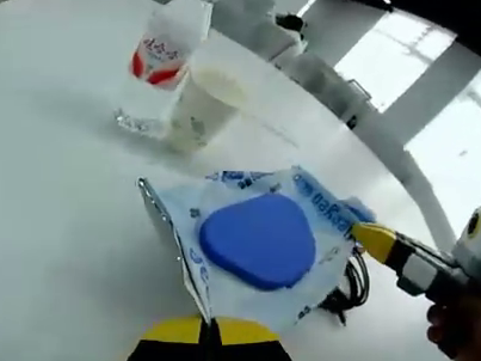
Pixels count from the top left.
**Question:** The paper cup at (x=211, y=97): how wide?
**Answer:** Approximately 2.2 in

**Question:** If I drew a straight line from the bottle at (x=179, y=25) to the paper cup at (x=211, y=97), how long would it be?
**Answer:** Approximately 3.0 in

**Question:** Work out which of the bottle at (x=179, y=25) and the paper cup at (x=211, y=97) is closer to the camera.
**Answer:** The bottle

